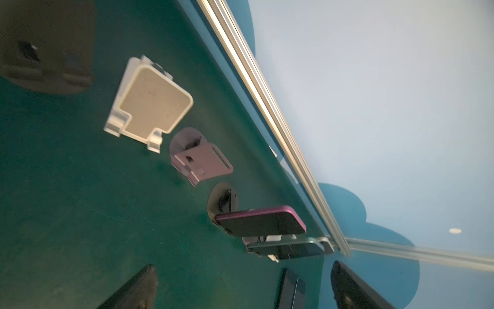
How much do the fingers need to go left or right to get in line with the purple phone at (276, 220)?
Roughly 5.2 cm right for the purple phone.
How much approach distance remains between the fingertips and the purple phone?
Roughly 13.7 cm.
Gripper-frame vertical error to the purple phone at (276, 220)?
Go 8.8 cm down.
